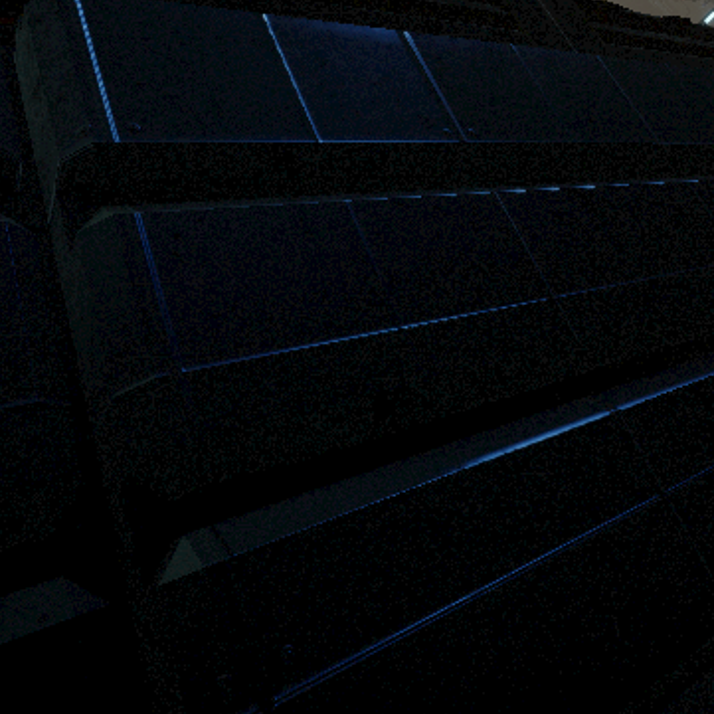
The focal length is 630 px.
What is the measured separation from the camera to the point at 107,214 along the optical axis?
5.65 feet

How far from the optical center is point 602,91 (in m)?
3.46

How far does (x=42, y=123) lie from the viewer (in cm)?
192

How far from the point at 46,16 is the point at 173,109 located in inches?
21.3

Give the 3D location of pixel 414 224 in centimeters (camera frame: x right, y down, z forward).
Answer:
(20, -50, 228)

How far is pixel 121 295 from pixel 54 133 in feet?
2.03

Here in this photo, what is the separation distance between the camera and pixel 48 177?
195cm

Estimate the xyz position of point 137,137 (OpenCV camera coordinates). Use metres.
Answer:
(-0.69, -0.69, 1.85)

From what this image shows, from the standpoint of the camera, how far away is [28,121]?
2.13 metres

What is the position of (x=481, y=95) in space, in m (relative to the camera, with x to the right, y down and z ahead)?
(0.58, -1.25, 2.86)

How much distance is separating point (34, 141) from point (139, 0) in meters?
0.64

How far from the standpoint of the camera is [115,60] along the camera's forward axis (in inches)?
75.6

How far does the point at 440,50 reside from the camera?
287 centimetres

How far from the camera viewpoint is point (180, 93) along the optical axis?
6.55 ft

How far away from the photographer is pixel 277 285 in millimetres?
1883
